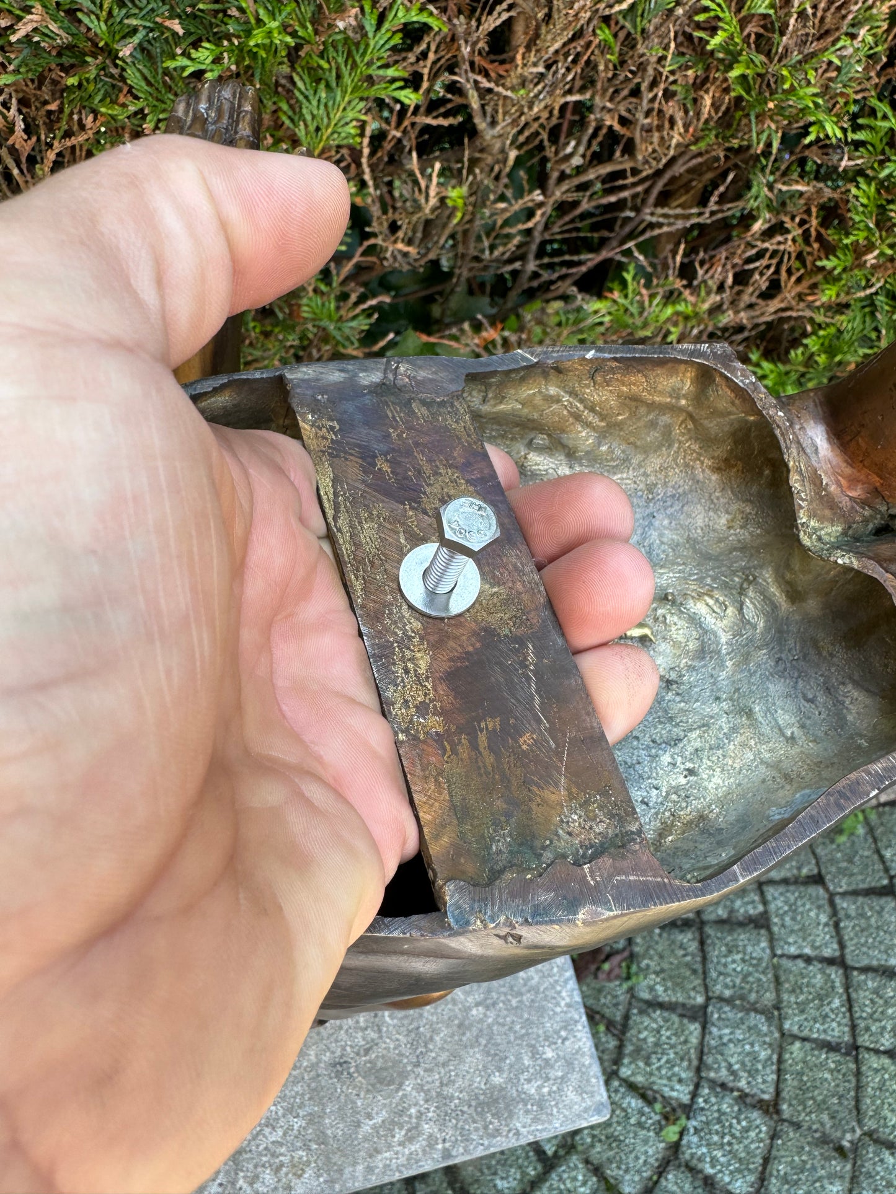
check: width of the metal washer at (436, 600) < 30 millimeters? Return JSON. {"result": true}
